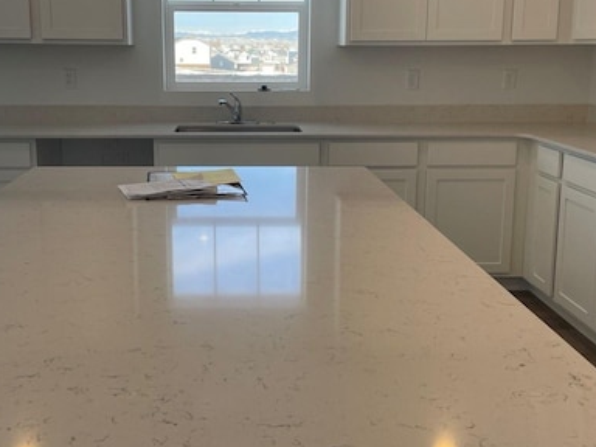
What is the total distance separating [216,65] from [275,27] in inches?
17.3

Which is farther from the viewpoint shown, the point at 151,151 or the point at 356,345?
the point at 151,151

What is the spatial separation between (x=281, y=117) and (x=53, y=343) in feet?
10.9

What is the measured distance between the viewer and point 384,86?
4.23 metres

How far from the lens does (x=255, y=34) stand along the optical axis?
4233 millimetres

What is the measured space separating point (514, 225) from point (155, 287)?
9.73 feet

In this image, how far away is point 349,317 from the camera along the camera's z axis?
1.13m

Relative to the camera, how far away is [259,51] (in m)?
4.26

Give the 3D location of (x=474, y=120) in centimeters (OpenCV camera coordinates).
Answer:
(109, -64, 428)

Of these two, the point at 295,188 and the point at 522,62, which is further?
the point at 522,62

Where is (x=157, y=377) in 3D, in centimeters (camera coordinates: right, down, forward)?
(-19, 20, 91)

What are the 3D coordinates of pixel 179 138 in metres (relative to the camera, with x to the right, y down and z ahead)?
(-0.63, -0.45, 3.60)

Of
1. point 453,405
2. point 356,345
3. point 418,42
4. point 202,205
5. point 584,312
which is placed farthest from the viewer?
point 418,42

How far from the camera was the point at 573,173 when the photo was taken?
3.27m

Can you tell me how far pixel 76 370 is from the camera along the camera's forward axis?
36.5 inches

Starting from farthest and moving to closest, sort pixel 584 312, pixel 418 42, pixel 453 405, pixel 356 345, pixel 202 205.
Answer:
pixel 418 42 > pixel 584 312 > pixel 202 205 > pixel 356 345 > pixel 453 405

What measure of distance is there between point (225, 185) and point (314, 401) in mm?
1272

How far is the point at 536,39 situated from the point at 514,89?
43cm

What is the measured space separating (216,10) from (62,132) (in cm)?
125

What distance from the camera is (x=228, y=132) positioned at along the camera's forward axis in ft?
12.1

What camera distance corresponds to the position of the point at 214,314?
1.13 metres

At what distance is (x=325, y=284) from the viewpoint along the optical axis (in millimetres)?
1278

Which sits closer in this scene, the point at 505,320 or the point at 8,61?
the point at 505,320
